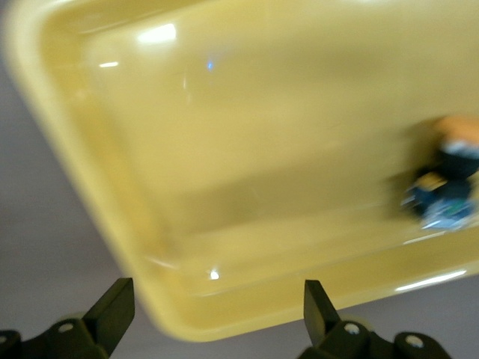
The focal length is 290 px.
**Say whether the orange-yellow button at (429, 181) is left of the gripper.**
No

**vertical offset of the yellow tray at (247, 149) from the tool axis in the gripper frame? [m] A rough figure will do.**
0.08 m up

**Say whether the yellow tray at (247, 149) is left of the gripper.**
No

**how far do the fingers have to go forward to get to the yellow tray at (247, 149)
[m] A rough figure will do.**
0.05 m

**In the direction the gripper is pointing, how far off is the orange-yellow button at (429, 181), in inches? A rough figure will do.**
2 in

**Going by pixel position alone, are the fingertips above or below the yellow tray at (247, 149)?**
Below

